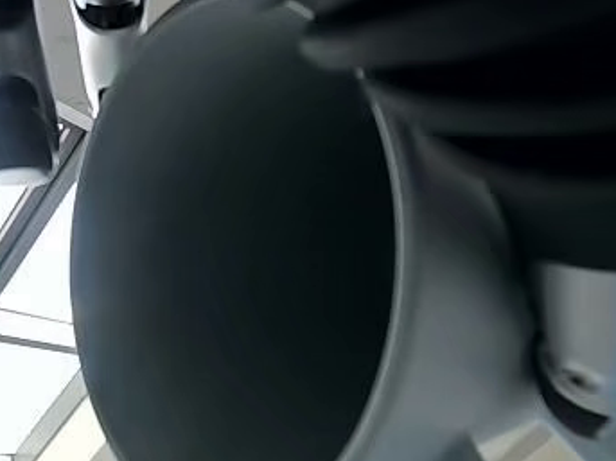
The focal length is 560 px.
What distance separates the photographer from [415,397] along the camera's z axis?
75mm

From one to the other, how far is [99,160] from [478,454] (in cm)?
9.1

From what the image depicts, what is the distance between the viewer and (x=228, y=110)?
118 millimetres

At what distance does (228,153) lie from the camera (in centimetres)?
12.5

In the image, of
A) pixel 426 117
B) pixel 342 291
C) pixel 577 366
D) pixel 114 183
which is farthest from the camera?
pixel 342 291

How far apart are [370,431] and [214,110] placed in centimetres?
7.3

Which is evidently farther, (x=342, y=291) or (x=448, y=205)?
(x=342, y=291)

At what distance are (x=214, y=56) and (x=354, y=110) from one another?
33 millimetres

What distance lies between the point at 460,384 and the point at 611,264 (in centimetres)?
2.4

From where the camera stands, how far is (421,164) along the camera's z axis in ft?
0.231

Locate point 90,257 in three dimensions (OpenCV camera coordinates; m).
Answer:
(-0.049, 0.006, 0.119)

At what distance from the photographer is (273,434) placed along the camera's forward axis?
0.112 metres

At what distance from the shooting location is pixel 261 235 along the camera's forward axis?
0.134 m

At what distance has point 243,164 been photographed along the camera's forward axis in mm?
127

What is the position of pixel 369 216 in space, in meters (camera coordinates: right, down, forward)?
(0.014, -0.004, 0.137)

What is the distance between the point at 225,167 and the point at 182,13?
1.51 inches

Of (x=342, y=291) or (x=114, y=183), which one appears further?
(x=342, y=291)

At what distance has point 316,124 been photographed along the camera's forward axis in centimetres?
12.5

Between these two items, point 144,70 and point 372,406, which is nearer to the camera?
point 372,406

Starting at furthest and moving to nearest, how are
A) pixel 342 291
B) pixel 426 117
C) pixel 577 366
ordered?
1. pixel 342 291
2. pixel 577 366
3. pixel 426 117

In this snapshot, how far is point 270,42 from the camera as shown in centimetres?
10.5

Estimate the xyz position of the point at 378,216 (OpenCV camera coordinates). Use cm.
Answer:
(1.6, -0.4, 13.7)

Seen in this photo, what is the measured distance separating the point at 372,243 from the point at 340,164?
0.021 meters
